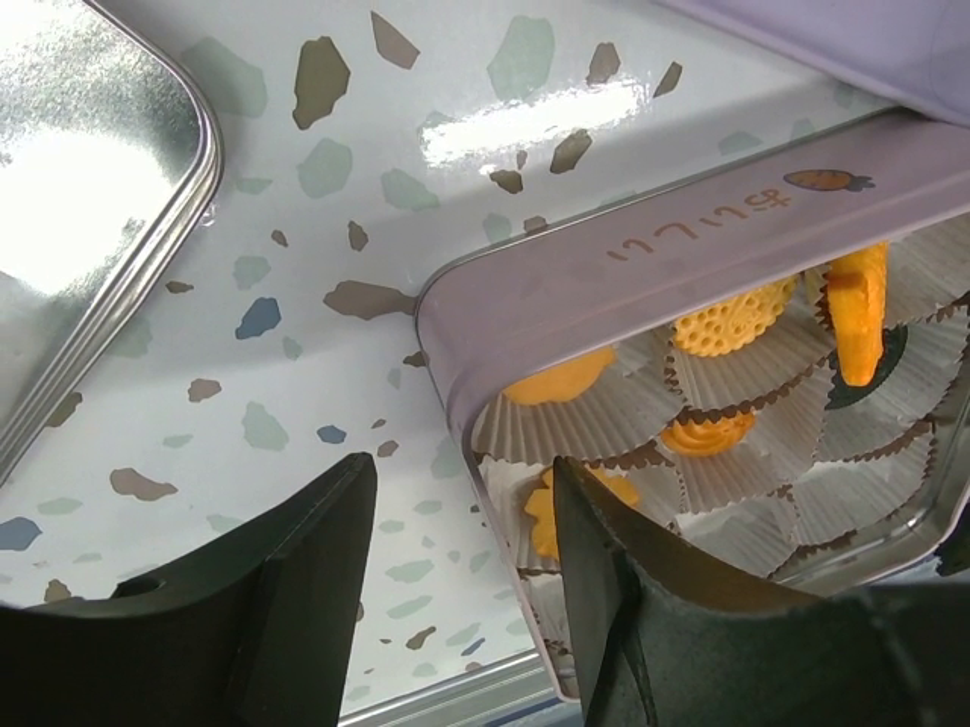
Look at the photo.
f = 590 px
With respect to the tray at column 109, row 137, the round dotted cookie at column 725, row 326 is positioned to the right in the frame.
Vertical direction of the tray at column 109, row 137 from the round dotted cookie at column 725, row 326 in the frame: up
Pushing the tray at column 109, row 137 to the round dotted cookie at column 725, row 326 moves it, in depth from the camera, farther
